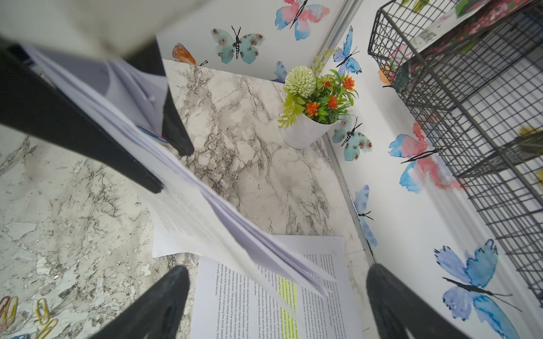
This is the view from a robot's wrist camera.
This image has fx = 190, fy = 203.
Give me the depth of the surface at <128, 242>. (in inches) approx. 11.4 inches
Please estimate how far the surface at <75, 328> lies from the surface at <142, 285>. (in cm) approx. 7.3 centimeters
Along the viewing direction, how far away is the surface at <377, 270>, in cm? approx. 9.1 centimeters
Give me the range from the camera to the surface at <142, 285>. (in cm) approx. 27.3 centimeters
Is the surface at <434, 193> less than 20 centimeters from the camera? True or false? false
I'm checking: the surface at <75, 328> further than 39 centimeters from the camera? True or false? false
